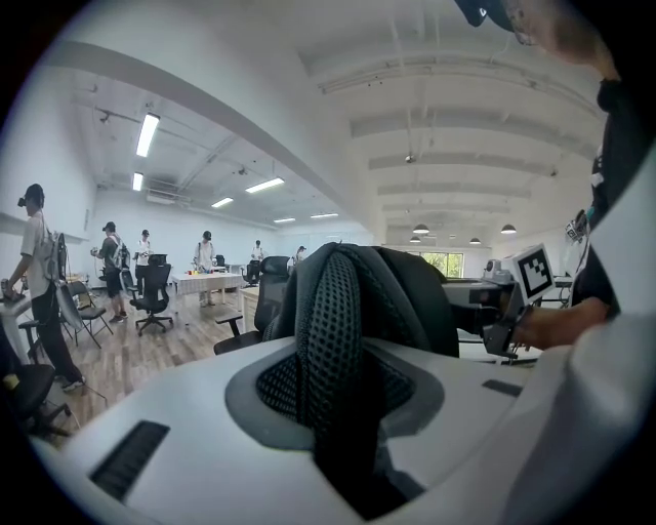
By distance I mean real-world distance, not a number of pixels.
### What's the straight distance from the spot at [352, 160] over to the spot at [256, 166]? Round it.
279 centimetres.

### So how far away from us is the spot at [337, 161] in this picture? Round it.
219 centimetres.

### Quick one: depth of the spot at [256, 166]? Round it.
376 centimetres.

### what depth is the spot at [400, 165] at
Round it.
344 centimetres.

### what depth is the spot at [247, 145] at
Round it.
281 centimetres.

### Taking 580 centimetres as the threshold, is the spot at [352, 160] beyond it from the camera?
Nope.

